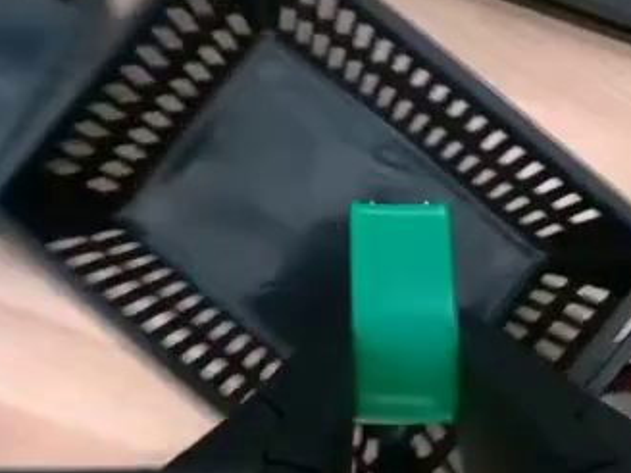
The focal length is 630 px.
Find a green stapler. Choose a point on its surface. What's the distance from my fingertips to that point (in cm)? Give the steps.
Where the fingertips would meet: at (409, 349), depth ~ 10.9 cm
Green stapler: at (403, 312), depth ~ 10.0 cm
Forward = object depth - fingertip depth = 10.0 - 10.9 = -0.9 cm
Right of the fingertips ~ -0.2 cm
Down from the fingertips ~ -0.7 cm
Total distance = sqrt(forward**2 + right**2 + down**2) = sqrt((-0.9)**2 + (-0.2)**2 + (-0.7)**2) = 1.2 cm
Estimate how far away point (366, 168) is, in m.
0.216
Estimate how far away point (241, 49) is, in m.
0.211
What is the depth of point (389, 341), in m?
0.098
